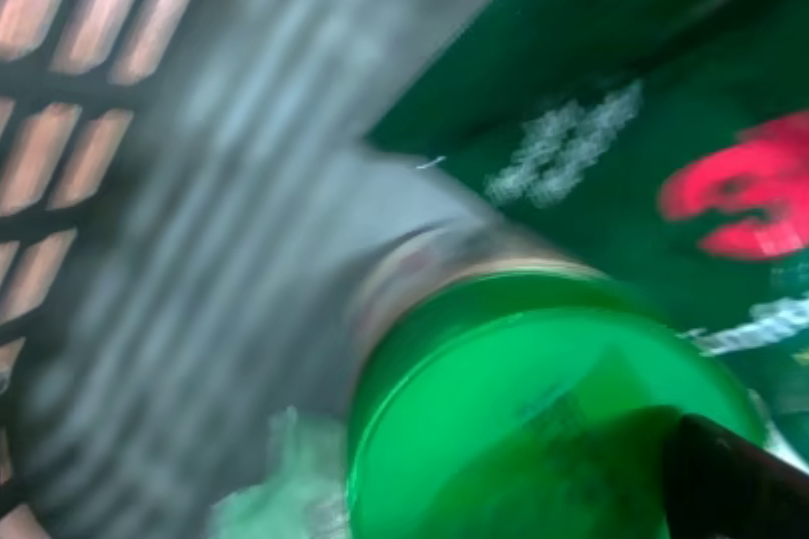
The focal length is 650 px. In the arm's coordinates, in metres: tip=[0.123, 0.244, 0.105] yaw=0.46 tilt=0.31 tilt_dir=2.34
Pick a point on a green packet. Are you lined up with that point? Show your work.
Green packet: pixel (715, 221)
Spot straight below the gripper: (359, 299)
Error right in the image ≈ 0.086 m
Error up in the image ≈ 0.027 m
Image right, in the arm's axes = (cos(yaw), sin(yaw)) = (cos(0.46), sin(0.46)) = (0.896, 0.444)
Image up, in the arm's axes = (-sin(yaw), cos(yaw)) = (-0.444, 0.896)
Move = error right * image right + error up * image up = 0.086 * (0.896, 0.444) + 0.027 * (-0.444, 0.896) = (0.065, 0.062) m
Goal = tip + move = (0.123, 0.244) + (0.065, 0.062) = (0.188, 0.306) m
Distance to move = sqrt(0.065^2 + 0.062^2) = 0.090 m
Lined up (within 0.02 m)? 0.090 >= 0.02, so no
